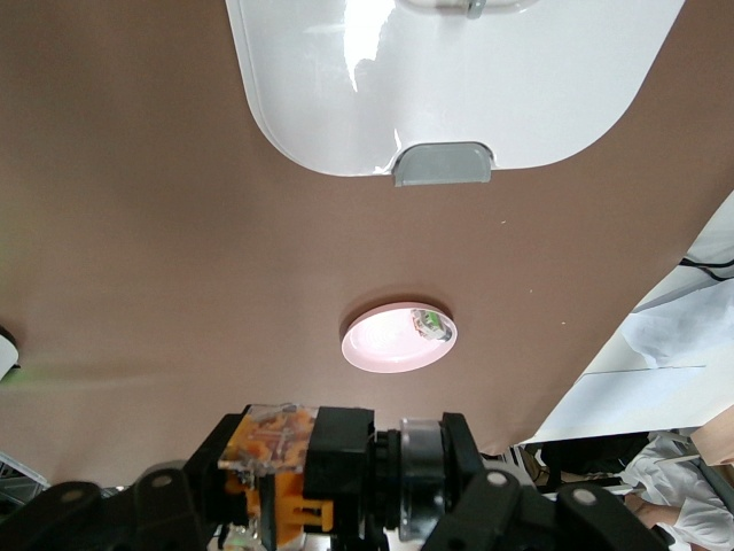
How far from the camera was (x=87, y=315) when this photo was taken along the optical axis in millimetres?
601

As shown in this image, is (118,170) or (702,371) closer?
(118,170)

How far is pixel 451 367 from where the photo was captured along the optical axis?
832 mm

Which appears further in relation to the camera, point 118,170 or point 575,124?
point 118,170

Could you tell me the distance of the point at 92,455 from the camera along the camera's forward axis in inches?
37.67

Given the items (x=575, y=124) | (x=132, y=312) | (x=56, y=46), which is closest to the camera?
(x=575, y=124)

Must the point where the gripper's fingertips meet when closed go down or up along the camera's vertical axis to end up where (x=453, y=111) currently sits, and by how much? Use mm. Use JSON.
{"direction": "up", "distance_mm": 162}

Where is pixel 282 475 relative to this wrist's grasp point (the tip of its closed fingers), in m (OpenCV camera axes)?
(-0.012, -0.012, -0.050)

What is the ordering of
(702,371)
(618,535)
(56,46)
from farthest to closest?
1. (702,371)
2. (56,46)
3. (618,535)

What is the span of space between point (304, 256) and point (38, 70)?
309 mm

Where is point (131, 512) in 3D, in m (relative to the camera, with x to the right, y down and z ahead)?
(-0.057, 0.056, 0.105)

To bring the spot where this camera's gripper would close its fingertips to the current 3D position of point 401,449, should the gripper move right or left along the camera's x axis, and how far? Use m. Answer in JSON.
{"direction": "right", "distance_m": 0.019}

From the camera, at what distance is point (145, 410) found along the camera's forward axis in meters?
0.828

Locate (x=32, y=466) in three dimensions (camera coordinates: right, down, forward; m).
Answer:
(-0.739, 0.407, 0.964)

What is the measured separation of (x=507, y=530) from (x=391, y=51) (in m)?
0.224

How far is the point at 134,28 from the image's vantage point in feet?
1.130

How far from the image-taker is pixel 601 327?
0.783 metres

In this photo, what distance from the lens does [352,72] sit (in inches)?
9.43

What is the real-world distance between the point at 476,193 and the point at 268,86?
325 millimetres

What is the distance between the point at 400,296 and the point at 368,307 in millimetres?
50

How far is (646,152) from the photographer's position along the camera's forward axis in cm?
49.4

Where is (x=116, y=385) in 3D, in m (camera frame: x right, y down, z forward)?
(-0.431, 0.177, 0.748)

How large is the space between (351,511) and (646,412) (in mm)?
1310

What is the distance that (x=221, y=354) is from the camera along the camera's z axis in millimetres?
710

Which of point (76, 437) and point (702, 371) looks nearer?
point (76, 437)

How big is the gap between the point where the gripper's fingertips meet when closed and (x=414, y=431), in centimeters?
4.1

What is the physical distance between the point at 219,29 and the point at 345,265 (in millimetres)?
307
